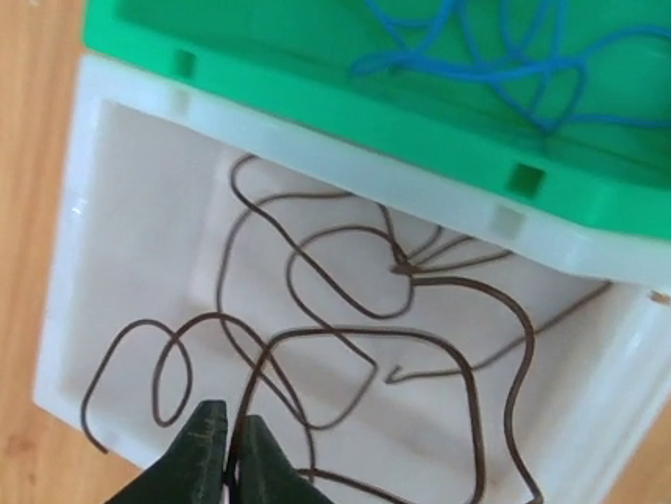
the white bin at column 71, row 269 ahead of fingertips along the approach axis (millimeters): 72
the white bin at column 71, row 269 lateral position vs fingertips (millimeters; positive means left): 53
